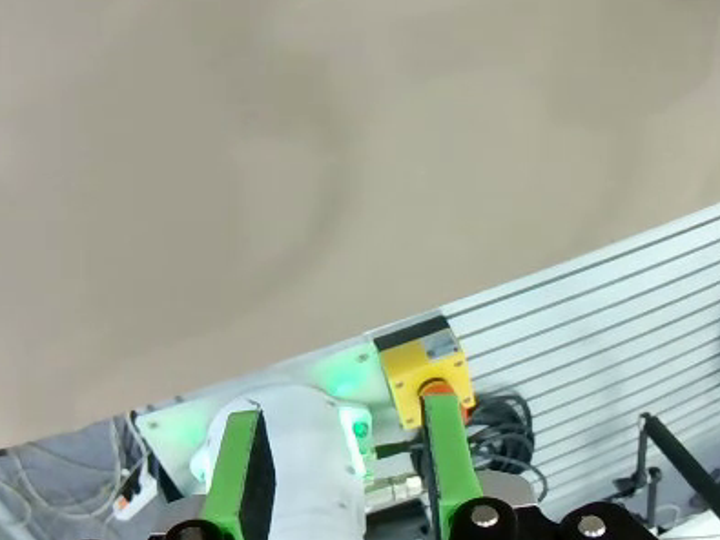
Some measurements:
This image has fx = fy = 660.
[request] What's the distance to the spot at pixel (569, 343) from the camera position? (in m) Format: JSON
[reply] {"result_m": 0.693}
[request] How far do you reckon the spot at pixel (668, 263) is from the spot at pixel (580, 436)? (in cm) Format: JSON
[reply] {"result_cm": 25.2}
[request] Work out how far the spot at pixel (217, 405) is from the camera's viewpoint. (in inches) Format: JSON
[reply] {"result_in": 24.5}
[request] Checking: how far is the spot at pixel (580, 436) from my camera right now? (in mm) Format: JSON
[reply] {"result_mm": 784}
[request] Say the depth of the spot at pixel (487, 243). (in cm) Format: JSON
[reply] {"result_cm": 43.2}
